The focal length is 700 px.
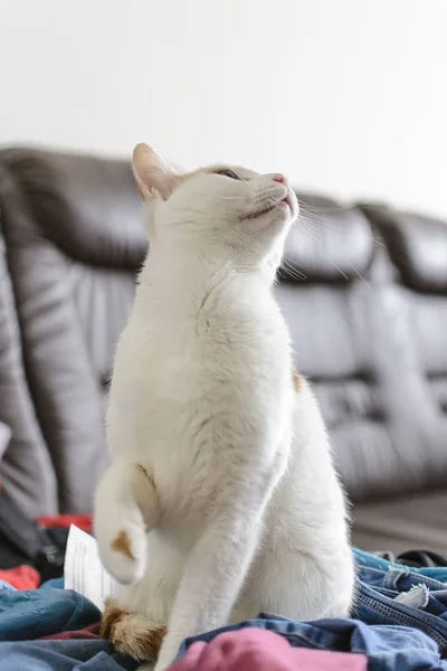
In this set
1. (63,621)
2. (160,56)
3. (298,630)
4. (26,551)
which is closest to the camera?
(298,630)

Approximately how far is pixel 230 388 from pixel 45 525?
0.61 meters

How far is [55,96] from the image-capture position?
161 centimetres

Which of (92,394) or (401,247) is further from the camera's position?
(401,247)

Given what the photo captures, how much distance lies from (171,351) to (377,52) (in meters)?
2.03

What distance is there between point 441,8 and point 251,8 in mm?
952

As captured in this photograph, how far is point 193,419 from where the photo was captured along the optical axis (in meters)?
0.69

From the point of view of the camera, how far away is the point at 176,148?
185 cm

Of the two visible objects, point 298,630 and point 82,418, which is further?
point 82,418

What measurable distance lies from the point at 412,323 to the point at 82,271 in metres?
1.07

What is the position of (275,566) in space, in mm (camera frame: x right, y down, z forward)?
(55, 244, 746)

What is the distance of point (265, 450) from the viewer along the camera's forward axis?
26.8 inches

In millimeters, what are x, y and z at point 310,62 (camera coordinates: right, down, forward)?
(272, -858, 2211)

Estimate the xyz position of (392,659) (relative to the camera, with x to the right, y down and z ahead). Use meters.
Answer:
(0.14, 0.26, 0.57)

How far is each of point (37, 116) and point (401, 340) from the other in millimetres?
1131

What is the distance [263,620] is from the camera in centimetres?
65

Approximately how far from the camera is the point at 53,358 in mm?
1323

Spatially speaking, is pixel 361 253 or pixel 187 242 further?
pixel 361 253

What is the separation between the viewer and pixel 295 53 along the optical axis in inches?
85.3

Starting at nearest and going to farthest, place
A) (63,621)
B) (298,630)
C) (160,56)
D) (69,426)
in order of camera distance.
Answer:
(298,630), (63,621), (69,426), (160,56)

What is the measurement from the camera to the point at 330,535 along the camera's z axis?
0.79 m

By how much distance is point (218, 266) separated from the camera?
0.79 m

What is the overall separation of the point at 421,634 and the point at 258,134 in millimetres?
1618
